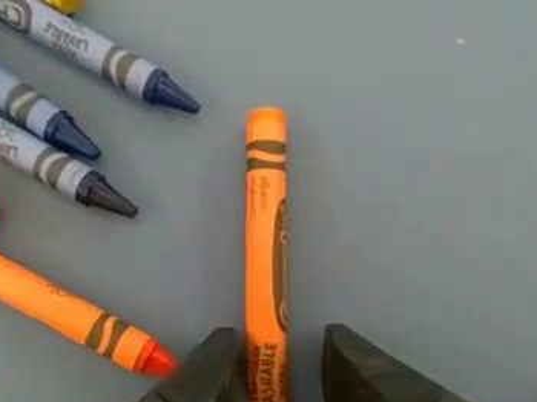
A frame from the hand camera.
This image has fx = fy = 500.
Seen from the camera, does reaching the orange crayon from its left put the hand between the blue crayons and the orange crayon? yes
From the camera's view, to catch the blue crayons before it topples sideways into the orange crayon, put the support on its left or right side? right
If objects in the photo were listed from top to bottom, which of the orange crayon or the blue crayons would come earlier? the blue crayons
